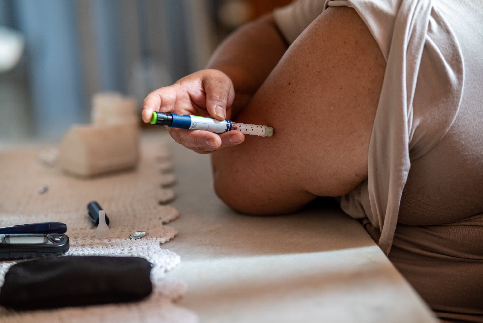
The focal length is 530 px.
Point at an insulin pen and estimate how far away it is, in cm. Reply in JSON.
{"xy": [207, 124], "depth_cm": 62.0}
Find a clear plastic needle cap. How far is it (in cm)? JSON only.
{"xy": [102, 226], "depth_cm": 65.6}
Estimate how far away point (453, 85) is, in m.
0.566
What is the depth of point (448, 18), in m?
0.581
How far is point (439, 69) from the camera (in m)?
0.566
